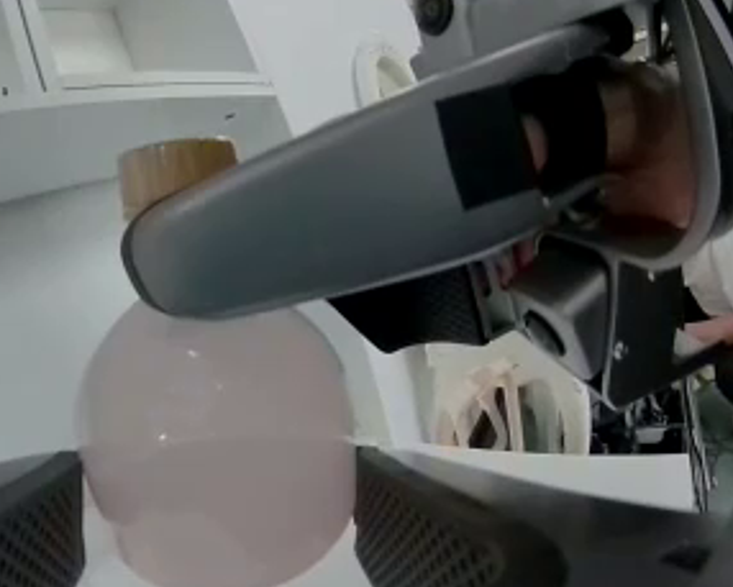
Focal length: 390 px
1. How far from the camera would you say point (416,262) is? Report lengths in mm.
70 millimetres.
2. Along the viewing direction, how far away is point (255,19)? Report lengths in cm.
81.7 centimetres.
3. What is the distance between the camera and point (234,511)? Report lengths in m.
0.075 metres.
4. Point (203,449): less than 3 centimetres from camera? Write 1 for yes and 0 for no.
0
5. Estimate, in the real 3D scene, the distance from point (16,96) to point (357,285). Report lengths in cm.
30.5 centimetres.
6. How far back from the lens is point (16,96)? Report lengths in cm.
18.3 centimetres.
